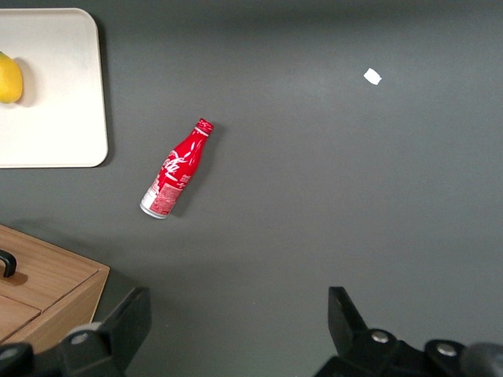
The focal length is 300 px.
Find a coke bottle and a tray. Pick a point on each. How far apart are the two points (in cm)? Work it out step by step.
Coke bottle: pixel (181, 165), depth ≈ 50.2 cm
Tray: pixel (55, 127), depth ≈ 54.5 cm
Difference across the image ≈ 25.1 cm
Depth difference = 54.5 - 50.2 = 4.3 cm
Straight-line distance = sqrt(difference across the image^2 + depth difference^2) = sqrt(25.1^2 + 4.3^2) = 25.5 cm
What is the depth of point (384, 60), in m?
0.524
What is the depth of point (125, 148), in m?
0.550
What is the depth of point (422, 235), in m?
0.568
